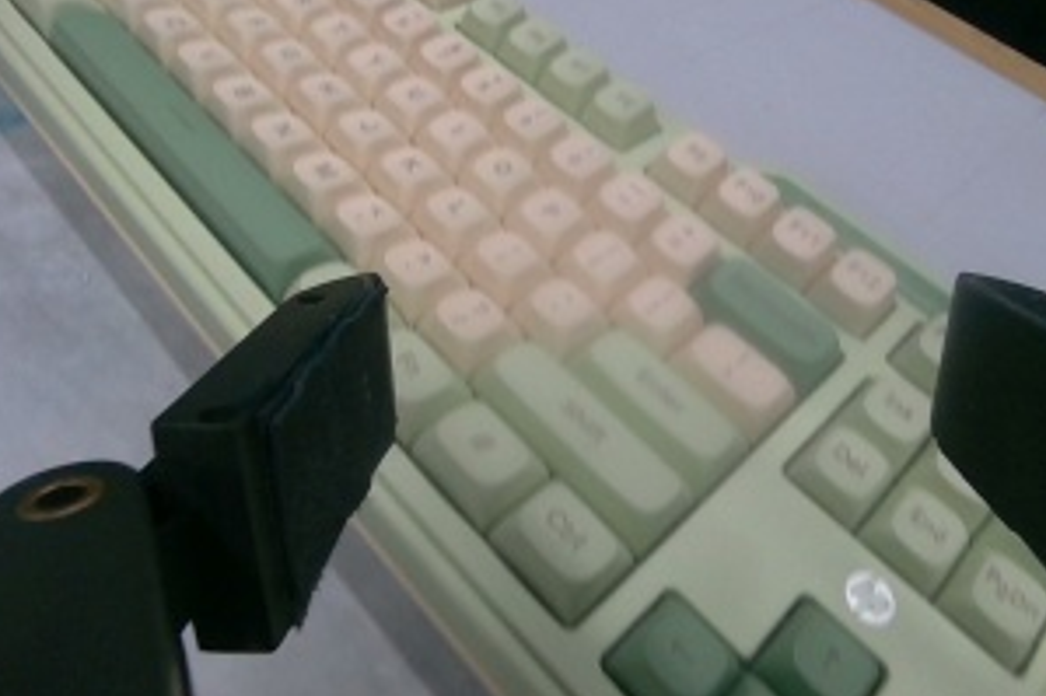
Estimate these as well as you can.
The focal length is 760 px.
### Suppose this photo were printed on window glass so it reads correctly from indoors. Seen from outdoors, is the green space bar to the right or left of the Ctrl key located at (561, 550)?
Right.

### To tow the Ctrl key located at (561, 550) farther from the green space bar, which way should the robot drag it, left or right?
Right.

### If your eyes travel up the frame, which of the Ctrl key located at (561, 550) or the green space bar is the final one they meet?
The green space bar.

